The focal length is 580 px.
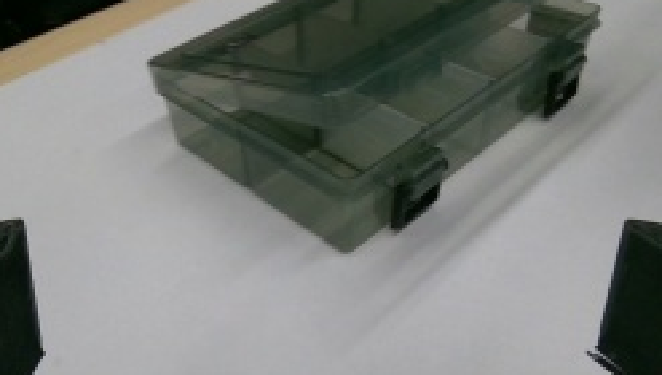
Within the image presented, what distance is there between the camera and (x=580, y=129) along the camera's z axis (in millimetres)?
312

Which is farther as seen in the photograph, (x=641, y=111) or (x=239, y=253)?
(x=641, y=111)

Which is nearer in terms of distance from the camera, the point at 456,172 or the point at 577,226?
the point at 577,226

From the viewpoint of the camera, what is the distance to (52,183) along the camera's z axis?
290 millimetres

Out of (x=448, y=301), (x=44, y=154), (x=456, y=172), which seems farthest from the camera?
(x=44, y=154)

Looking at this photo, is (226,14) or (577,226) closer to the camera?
(577,226)

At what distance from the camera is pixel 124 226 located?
0.26 m

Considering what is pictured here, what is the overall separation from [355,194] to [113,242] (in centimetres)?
11.4

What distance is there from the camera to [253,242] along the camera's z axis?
25.4 centimetres

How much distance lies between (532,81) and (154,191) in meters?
0.19

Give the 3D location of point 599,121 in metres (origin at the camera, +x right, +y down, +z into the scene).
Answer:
(0.137, -0.033, 0.317)

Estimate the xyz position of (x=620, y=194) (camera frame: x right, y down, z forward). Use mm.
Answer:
(129, 4, 272)

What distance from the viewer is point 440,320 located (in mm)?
220

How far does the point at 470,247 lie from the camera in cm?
24.8

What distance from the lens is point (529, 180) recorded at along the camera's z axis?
11.08 inches

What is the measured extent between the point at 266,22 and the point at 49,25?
923 mm

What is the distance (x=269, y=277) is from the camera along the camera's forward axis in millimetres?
238

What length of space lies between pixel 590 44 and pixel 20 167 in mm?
345

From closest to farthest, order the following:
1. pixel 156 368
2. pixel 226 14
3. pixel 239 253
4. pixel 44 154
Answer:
pixel 156 368 < pixel 239 253 < pixel 44 154 < pixel 226 14

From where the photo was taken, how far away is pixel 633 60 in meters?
0.37

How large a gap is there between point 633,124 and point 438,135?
0.13m

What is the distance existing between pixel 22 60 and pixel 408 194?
13.89 inches

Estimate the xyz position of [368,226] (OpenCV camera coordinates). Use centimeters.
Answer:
(1.5, 1.7, 24.6)
